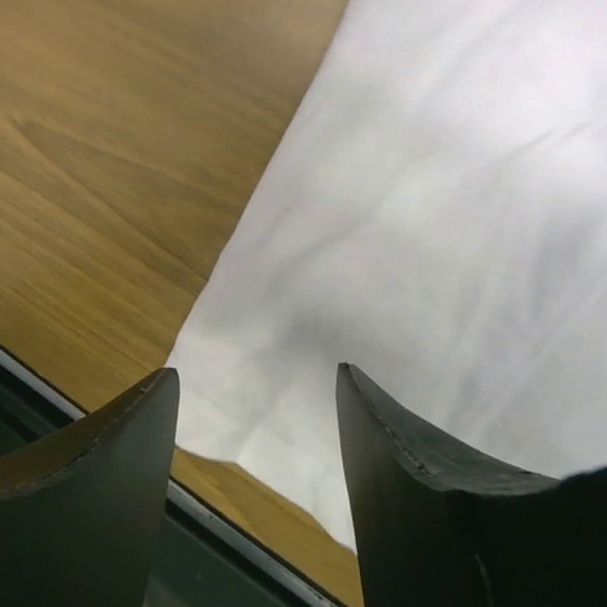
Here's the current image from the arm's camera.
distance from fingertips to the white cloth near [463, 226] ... 8.6 centimeters.
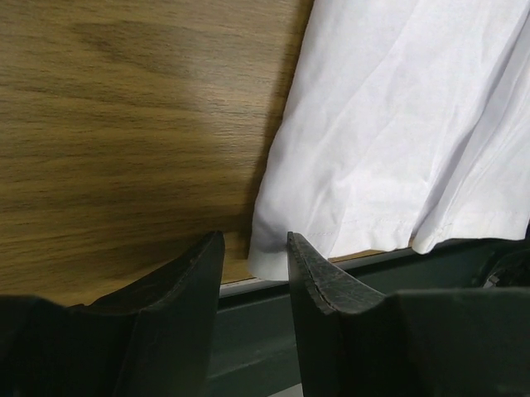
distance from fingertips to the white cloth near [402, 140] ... 9.1 centimeters.
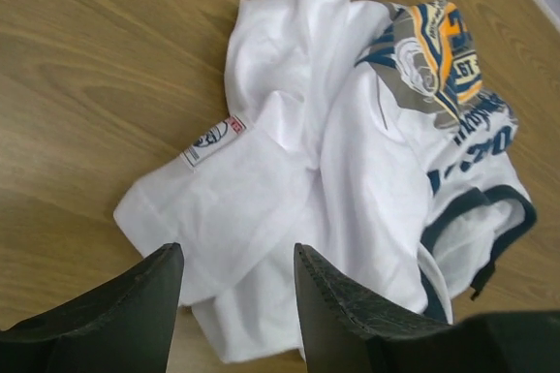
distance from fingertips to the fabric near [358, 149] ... 10.7 centimeters.
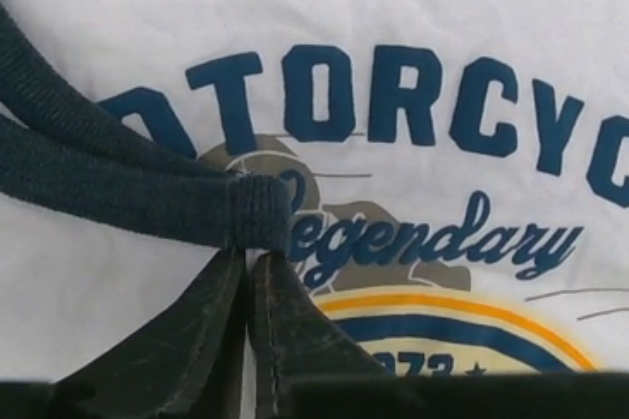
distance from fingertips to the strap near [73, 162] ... 4.6 centimeters.
